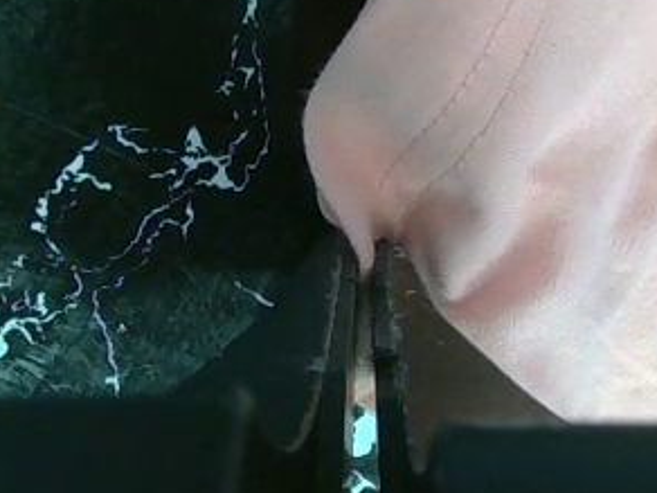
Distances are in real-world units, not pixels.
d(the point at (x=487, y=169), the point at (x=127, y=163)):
6.1 cm
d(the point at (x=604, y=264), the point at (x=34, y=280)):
10.4 cm
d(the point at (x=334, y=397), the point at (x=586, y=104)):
8.9 cm
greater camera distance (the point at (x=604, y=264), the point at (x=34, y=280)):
The point at (x=604, y=264)
